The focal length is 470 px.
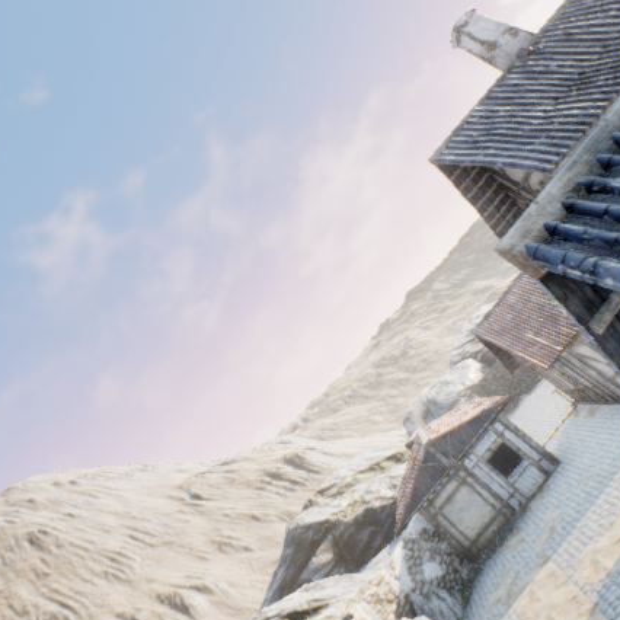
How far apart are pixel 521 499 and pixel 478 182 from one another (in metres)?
14.8

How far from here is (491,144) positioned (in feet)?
41.3

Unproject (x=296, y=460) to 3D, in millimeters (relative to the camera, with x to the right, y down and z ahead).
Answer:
(-2453, 20452, 68089)

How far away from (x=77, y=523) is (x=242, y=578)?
104 ft

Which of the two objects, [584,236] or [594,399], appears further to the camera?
[594,399]

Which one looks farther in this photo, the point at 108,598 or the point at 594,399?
the point at 108,598

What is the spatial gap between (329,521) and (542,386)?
18090mm

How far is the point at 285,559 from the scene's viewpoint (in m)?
35.0

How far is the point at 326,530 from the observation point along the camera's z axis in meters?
34.6

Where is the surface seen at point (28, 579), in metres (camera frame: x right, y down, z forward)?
(-34.68, 32.50, 57.78)

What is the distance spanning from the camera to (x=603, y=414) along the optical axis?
72.8 ft

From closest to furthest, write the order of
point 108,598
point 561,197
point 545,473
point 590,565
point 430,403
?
point 561,197, point 590,565, point 545,473, point 430,403, point 108,598

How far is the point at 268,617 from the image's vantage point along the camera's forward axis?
75.8 feet

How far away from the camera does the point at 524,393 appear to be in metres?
40.2

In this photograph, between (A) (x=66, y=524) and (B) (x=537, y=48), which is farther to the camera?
(A) (x=66, y=524)

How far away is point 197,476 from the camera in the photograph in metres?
74.5

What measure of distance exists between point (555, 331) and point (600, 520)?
7999 millimetres

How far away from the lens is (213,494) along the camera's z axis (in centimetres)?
6841

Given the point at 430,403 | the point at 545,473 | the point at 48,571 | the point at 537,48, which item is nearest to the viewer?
the point at 537,48

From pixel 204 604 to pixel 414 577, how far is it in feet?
111

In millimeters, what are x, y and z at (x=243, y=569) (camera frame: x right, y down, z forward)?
(-7262, 26339, 51139)

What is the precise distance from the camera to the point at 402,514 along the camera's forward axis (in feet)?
75.2

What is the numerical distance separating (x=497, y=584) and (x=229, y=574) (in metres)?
39.1
